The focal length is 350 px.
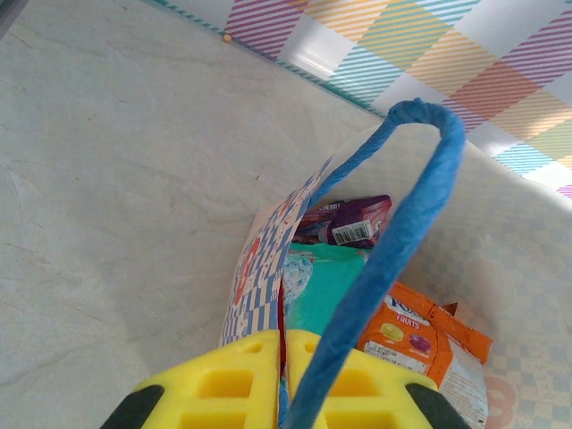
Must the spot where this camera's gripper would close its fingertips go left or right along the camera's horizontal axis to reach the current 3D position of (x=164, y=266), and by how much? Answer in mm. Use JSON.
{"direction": "left", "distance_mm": 126}

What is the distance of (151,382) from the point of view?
6.4 cm

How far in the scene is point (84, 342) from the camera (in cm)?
32.4

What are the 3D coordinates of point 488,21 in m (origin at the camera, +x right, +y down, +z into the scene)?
(0.260, -0.244, 0.435)

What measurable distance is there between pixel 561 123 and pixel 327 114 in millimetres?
377

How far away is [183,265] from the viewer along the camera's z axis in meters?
0.38

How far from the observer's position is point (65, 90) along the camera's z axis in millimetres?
387

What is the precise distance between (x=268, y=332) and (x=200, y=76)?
44.9cm

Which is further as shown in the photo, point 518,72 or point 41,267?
point 518,72

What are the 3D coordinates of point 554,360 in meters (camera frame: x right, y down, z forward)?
(0.224, 0.118, 0.284)

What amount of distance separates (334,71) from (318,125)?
0.319ft

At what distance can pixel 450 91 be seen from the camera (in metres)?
0.54

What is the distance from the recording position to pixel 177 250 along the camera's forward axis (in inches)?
15.17

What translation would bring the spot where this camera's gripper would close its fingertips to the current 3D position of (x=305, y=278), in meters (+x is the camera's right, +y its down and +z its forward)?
(0.017, 0.011, 0.166)

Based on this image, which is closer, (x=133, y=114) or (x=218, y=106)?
(x=133, y=114)

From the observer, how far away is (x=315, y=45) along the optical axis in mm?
512

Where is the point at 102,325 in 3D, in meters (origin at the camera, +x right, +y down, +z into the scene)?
(-0.171, 0.106, 0.334)

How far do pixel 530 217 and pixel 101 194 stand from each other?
39.7cm

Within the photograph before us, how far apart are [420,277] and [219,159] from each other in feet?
0.90

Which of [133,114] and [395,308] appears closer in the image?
[395,308]

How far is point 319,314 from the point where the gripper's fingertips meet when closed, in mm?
174

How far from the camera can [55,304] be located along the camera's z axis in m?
0.32

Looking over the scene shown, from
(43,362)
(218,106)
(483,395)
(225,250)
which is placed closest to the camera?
(483,395)

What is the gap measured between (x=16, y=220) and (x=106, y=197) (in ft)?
0.27

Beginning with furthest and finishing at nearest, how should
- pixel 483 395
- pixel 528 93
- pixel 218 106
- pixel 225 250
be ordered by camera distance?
pixel 528 93 → pixel 218 106 → pixel 225 250 → pixel 483 395

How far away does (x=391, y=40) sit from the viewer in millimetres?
483

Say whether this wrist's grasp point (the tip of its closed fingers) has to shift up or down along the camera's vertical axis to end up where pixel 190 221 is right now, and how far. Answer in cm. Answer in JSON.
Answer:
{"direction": "up", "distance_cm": 2.9}
